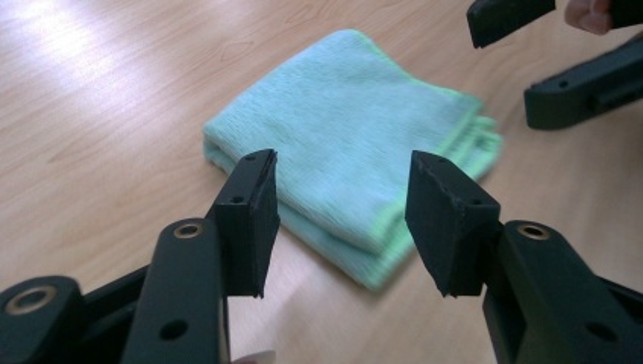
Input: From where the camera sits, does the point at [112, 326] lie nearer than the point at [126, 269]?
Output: Yep.
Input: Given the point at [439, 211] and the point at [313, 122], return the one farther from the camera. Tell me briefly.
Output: Looks like the point at [313, 122].
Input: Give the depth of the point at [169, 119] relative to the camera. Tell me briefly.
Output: Roughly 20.7 cm from the viewpoint.
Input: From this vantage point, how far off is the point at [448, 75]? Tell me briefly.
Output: 23.7 cm, roughly.
